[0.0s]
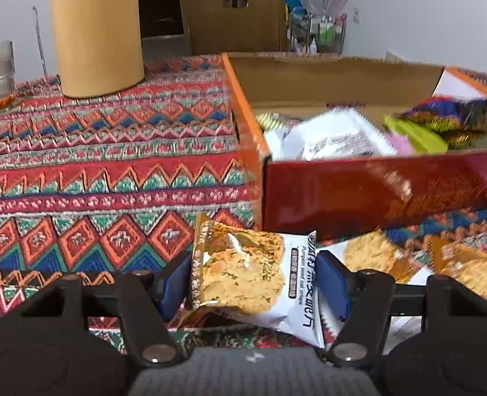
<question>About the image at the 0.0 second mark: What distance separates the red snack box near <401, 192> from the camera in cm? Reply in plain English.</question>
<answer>The camera is 20.0 cm from the red snack box near <401, 192>.</answer>
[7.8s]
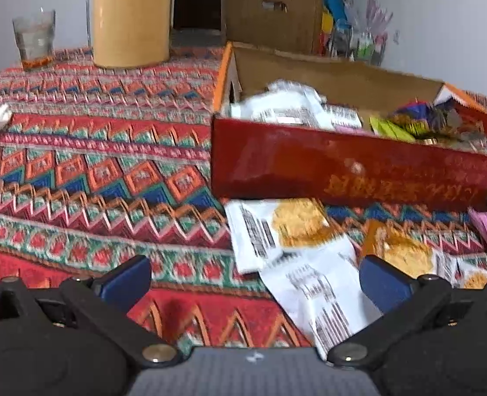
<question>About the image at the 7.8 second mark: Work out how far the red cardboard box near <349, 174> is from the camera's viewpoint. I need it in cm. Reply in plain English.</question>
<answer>23.4 cm or so.</answer>
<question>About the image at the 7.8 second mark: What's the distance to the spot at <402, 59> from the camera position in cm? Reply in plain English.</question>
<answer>Estimated at 160.3 cm.</answer>
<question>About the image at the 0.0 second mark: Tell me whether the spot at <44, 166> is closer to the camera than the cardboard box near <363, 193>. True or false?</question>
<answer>False</answer>
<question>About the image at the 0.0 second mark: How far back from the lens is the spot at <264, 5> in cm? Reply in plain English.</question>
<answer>The depth is 100.8 cm.</answer>
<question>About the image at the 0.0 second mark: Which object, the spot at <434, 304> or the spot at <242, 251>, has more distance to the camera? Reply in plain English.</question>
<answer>The spot at <242, 251>, I'd say.</answer>
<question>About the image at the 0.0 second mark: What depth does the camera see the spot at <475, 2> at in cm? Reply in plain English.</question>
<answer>I'd estimate 79.0 cm.</answer>
